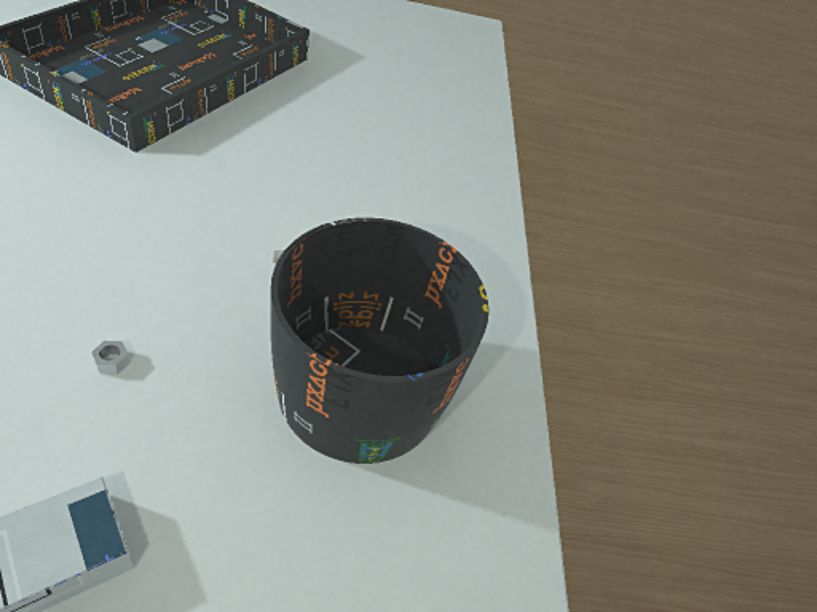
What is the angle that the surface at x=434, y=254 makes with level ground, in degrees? 89 deg
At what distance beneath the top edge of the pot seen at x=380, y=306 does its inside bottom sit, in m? 0.10 metres
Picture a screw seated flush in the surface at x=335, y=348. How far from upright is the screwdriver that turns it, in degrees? 0 deg
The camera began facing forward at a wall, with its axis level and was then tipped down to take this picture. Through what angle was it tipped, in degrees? 47 deg
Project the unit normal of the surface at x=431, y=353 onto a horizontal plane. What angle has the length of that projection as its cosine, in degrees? 8 deg
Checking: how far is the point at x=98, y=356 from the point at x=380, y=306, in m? 0.19 metres
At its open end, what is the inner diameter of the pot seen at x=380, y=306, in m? 0.12 metres
